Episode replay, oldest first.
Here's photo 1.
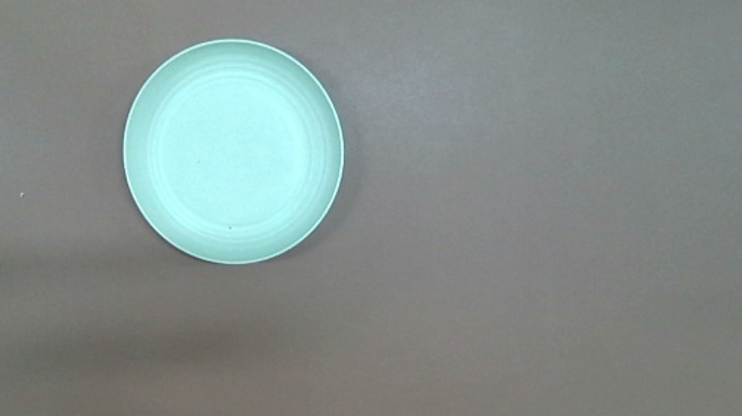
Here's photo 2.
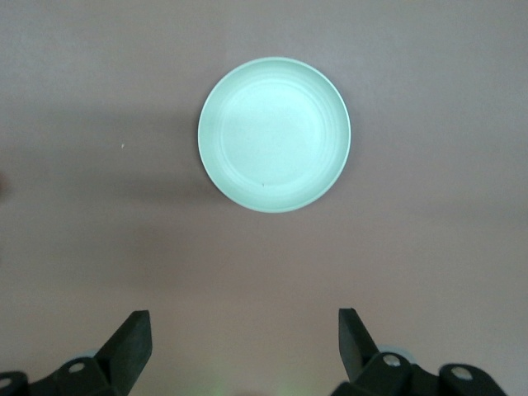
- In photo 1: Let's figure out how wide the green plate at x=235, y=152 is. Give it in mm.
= 229
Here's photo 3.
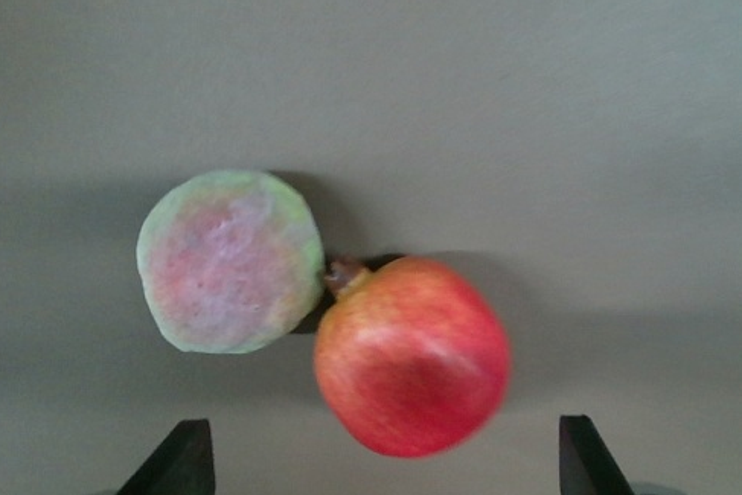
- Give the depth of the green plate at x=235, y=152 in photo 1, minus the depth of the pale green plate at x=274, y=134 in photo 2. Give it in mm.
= 114
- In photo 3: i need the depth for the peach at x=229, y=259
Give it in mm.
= 218
